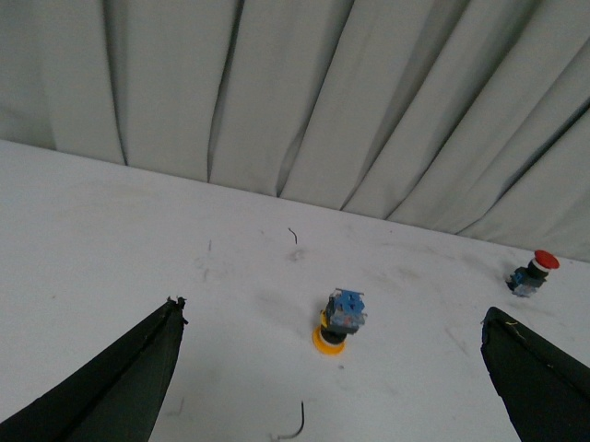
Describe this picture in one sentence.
Two dark gripper fingers reach over a white surface holding two small multicoloured objects and a few thin dark curved pieces, with a pale curtain behind.

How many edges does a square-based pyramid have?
Eight edges

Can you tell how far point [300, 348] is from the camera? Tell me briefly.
Roughly 40.0 cm from the viewpoint.

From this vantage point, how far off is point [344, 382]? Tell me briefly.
38.3 cm, roughly.

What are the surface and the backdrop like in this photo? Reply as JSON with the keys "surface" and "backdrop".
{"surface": "white tabletop", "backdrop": "pale grey curtain with vertical folds"}

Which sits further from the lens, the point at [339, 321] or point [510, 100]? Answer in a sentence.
Point [510, 100] lies farther out.

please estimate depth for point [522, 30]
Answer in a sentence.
Its depth is about 43.3 cm.

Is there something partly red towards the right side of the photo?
Yes, a small object with a red end is there.

